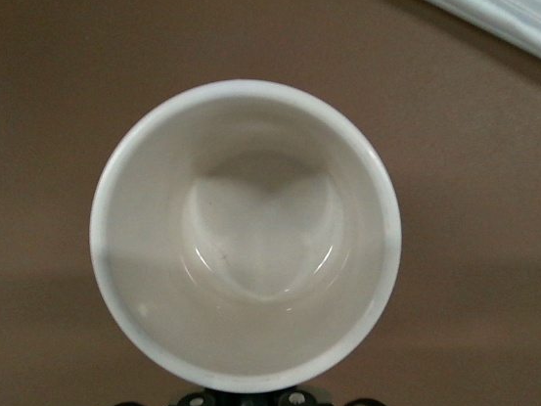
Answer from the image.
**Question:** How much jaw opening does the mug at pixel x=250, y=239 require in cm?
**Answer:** 10.1 cm wide.

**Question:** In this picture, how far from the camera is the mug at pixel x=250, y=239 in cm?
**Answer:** It's 18.2 cm away.

